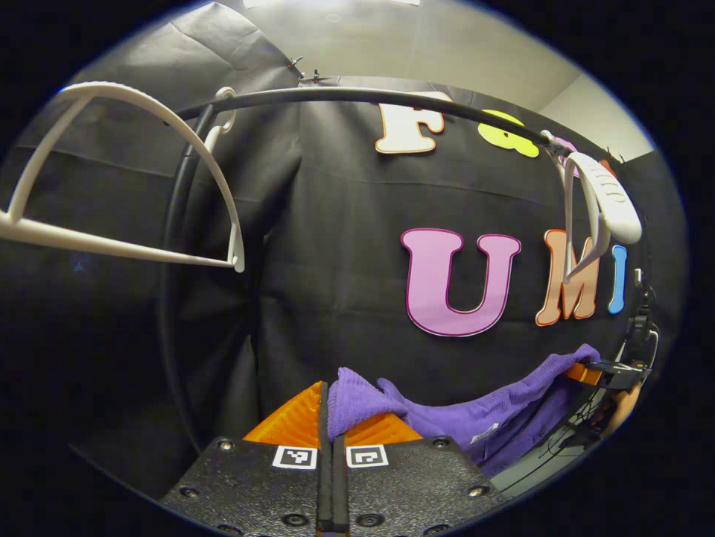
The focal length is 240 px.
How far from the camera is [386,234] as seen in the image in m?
0.548

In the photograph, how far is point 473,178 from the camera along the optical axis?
532mm

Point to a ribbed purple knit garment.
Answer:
(488,413)

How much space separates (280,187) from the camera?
48.8 cm

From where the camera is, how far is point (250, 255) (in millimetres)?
469

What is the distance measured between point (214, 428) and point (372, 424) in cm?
54.2

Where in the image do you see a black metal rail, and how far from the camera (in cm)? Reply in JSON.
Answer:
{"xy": [377, 98], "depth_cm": 15.3}

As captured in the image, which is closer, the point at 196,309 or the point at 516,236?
the point at 196,309

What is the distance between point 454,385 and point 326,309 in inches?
15.98

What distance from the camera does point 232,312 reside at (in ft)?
1.439

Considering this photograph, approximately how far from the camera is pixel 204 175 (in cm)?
29.3

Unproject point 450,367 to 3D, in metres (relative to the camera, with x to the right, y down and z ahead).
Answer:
(0.242, 0.277, 0.520)

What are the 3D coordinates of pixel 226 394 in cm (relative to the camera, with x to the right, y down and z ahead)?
(-29.4, 33.4, 41.5)

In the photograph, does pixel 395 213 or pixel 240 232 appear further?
pixel 395 213

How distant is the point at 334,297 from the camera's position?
1.768 feet

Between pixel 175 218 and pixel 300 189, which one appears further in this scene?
pixel 300 189

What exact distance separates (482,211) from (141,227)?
68.4 cm

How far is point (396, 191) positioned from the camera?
0.550 metres

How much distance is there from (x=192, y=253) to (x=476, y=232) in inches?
23.96
